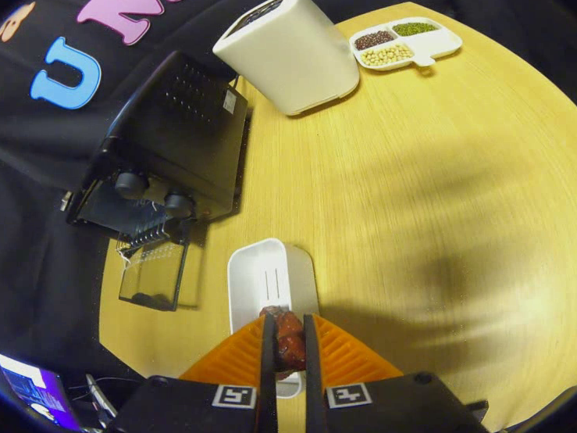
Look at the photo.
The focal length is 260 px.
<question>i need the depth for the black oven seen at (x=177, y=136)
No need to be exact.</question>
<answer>26 cm</answer>
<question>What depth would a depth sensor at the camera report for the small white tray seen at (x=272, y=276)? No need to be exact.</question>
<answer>24 cm</answer>
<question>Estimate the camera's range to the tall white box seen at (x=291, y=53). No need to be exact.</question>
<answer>22 cm</answer>
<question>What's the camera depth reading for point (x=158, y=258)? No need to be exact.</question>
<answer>41 cm</answer>
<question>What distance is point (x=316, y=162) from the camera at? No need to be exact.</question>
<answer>27 cm</answer>
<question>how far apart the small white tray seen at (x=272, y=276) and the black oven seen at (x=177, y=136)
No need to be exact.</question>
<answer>21 cm</answer>
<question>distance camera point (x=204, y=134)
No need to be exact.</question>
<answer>30 cm</answer>
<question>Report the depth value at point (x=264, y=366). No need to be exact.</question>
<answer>9 cm</answer>
